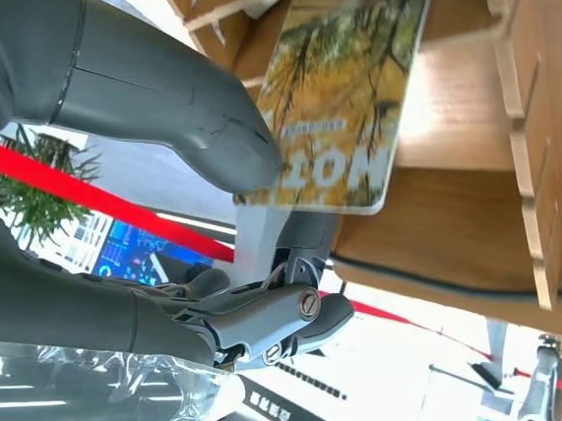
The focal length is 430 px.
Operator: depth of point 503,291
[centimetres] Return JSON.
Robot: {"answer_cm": 16.3}
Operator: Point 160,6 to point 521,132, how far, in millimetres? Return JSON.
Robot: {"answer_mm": 187}
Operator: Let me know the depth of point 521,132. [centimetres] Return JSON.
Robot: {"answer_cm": 10.4}
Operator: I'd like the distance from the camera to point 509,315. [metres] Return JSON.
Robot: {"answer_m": 0.165}
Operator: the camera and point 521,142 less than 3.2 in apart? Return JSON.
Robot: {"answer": false}
